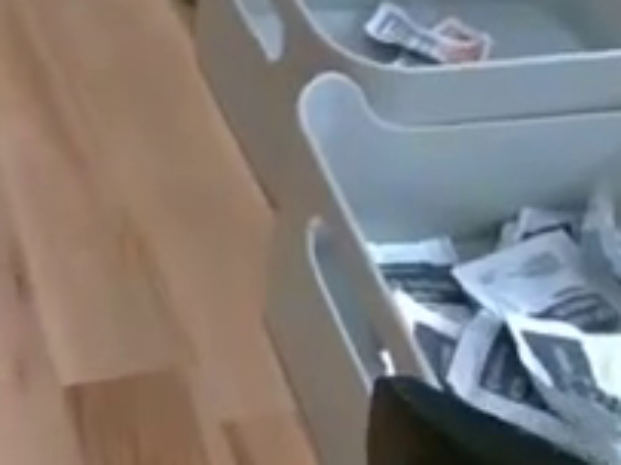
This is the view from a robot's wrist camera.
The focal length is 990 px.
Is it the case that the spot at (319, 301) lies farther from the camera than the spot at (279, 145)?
no
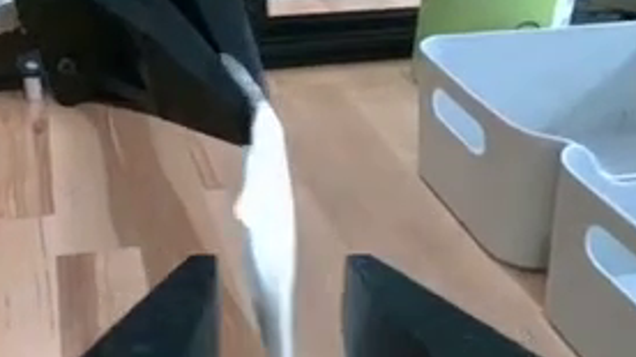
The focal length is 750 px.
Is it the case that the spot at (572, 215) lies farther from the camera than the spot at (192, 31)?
yes
